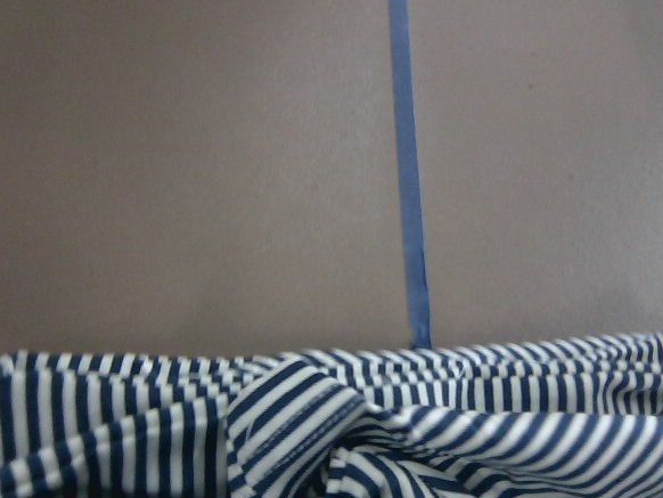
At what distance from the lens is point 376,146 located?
0.23 meters

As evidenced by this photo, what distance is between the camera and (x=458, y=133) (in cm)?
24.9

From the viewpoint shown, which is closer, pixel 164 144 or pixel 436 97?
pixel 164 144

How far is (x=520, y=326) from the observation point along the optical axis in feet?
0.75

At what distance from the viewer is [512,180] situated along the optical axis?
25.1 centimetres

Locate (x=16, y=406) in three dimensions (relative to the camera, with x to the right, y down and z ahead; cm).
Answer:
(-9.2, 4.6, 15.5)

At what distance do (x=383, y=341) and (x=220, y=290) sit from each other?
0.07 metres

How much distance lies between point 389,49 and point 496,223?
0.10 m

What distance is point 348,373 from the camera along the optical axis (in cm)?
19.3

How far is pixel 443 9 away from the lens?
26.9 centimetres

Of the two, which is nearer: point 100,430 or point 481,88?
point 100,430

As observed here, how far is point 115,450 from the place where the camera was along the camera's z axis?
0.16 metres

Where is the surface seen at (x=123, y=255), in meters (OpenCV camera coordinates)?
(-0.072, 0.002, 0.184)

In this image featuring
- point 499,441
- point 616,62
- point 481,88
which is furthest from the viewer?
point 616,62

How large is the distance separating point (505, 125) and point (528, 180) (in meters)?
0.03

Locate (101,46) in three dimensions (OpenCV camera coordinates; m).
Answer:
(-0.089, -0.079, 0.204)

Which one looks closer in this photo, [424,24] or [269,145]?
[269,145]

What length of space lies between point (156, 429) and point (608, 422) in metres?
0.15

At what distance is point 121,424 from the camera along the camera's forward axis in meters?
0.16

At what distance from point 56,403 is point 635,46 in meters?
0.35

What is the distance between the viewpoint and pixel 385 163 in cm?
23.0

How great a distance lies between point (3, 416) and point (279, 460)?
8.2cm

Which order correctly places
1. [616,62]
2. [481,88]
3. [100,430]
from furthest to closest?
[616,62] > [481,88] > [100,430]
